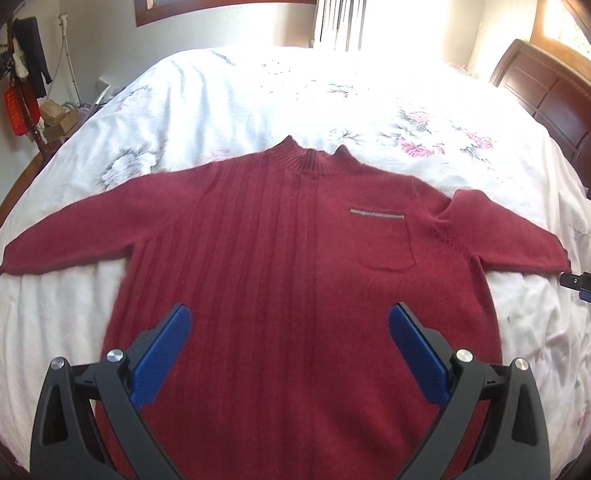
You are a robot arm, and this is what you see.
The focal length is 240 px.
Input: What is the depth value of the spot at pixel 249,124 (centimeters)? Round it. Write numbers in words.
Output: fifty centimetres
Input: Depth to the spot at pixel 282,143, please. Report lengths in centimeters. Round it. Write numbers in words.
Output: forty-one centimetres
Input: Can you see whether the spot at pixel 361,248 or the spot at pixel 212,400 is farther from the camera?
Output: the spot at pixel 361,248
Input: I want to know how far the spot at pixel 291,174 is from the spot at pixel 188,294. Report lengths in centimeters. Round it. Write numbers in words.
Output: twenty-four centimetres
